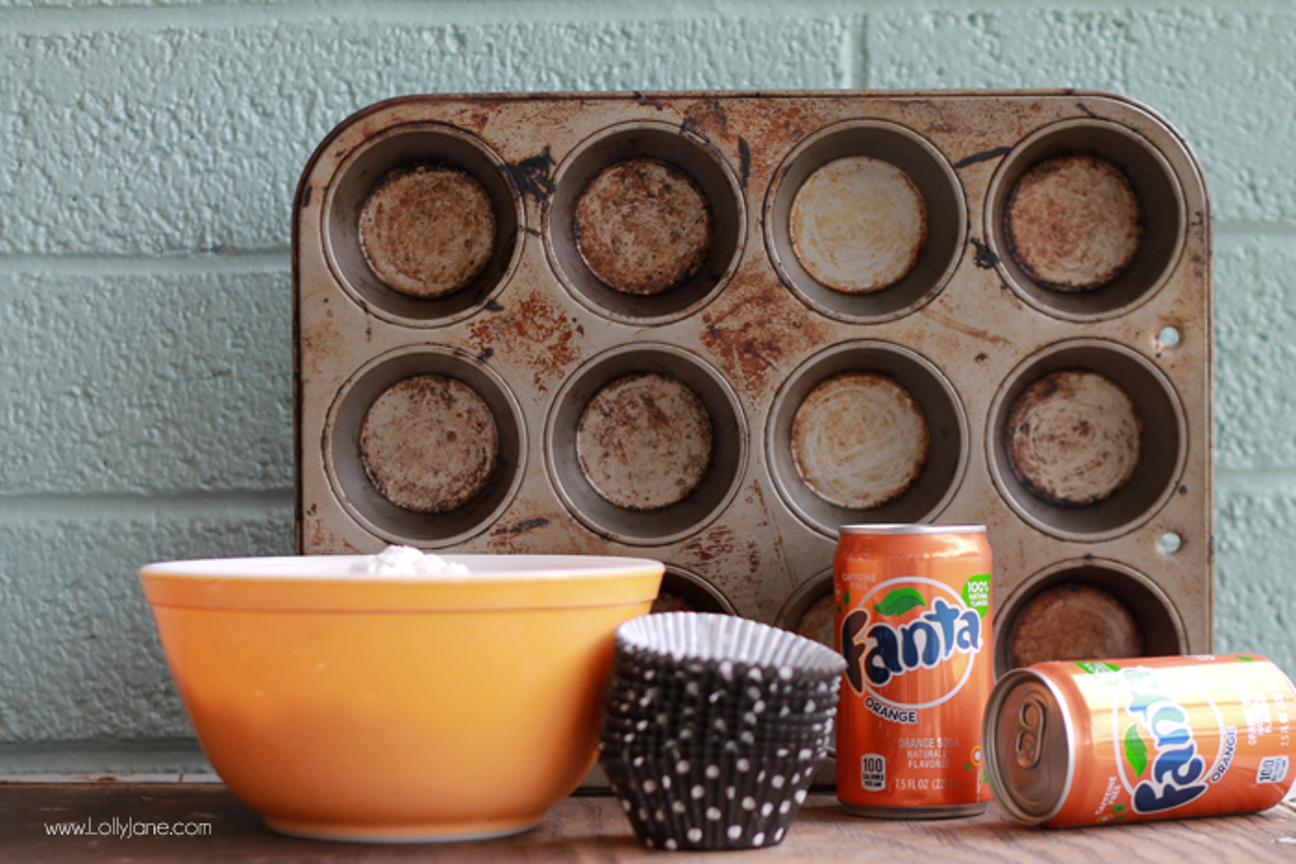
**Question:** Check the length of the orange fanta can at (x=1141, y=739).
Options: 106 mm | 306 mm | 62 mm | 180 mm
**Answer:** 106 mm

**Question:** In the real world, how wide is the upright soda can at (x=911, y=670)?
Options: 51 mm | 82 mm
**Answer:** 51 mm

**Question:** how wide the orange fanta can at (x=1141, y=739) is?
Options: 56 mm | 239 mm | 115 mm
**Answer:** 56 mm

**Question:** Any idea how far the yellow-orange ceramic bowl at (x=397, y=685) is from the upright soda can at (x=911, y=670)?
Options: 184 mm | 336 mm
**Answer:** 184 mm

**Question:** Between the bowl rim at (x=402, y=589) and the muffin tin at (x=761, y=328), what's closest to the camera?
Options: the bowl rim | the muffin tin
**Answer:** the bowl rim

